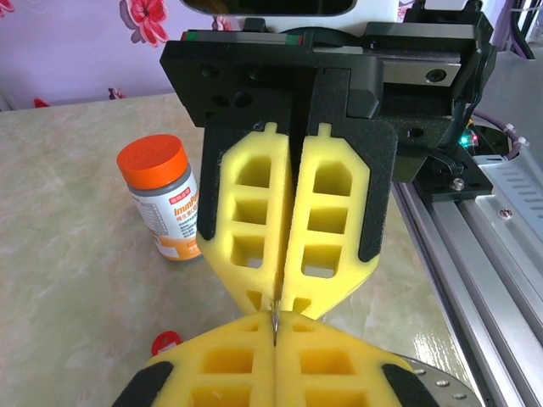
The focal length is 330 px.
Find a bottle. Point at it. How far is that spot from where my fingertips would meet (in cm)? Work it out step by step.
Where the fingertips would meet: at (275, 307), depth ≈ 9.5 cm
Bottle: at (153, 164), depth ≈ 24.4 cm
Forward = object depth - fingertip depth = 24.4 - 9.5 = 14.9 cm
Right of the fingertips ≈ -8.7 cm
Down from the fingertips ≈ -5.8 cm
Straight-line distance = √(forward² + right² + down²) = √(14.9² + (-8.7)² + (-5.8)²) = 18.2 cm
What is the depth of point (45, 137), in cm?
55.5
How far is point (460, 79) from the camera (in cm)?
11.0
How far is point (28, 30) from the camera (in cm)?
62.3
